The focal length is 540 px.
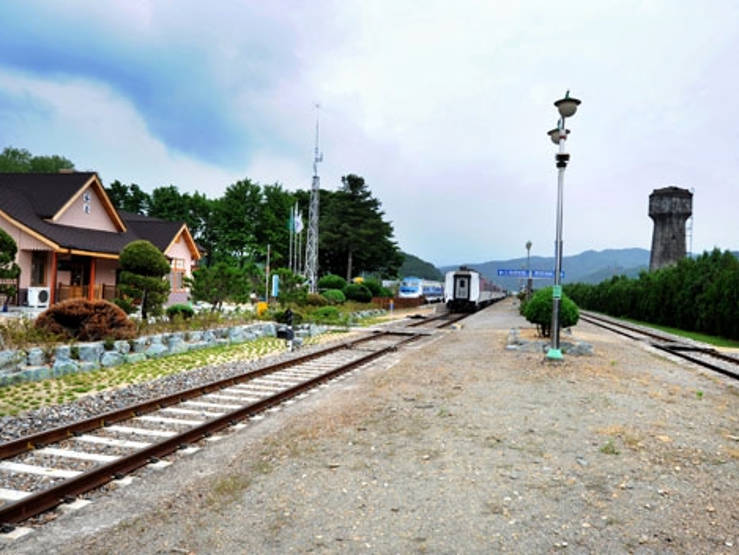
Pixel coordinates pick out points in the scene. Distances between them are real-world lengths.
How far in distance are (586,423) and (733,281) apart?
75.7 ft

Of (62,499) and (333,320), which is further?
(333,320)

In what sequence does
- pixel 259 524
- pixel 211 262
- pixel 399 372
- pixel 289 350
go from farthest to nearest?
pixel 211 262, pixel 289 350, pixel 399 372, pixel 259 524

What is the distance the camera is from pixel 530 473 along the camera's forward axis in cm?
540

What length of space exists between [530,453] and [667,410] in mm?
3741

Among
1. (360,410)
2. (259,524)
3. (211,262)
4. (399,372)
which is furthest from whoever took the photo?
(211,262)

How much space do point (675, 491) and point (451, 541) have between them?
2488 millimetres

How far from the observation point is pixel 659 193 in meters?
73.9

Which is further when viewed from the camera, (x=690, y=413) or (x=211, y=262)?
(x=211, y=262)

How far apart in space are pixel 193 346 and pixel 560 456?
11572 mm

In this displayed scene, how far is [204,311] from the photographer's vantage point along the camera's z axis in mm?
20802

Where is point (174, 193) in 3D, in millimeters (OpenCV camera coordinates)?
(-25098, -10819, 69455)

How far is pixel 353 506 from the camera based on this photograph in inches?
181

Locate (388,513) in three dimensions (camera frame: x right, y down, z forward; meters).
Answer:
(0.16, 1.96, 4.47)

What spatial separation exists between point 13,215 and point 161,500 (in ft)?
76.9

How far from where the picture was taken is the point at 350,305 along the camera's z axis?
33.5m

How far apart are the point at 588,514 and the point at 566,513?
0.58 ft

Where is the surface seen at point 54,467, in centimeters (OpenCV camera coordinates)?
(-318, 192, 547)

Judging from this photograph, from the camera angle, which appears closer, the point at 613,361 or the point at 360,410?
the point at 360,410

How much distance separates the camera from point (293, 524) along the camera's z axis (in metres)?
4.25

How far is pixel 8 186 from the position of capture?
27396mm

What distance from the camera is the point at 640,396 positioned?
9.51 metres

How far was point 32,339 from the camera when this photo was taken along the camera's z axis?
1148cm
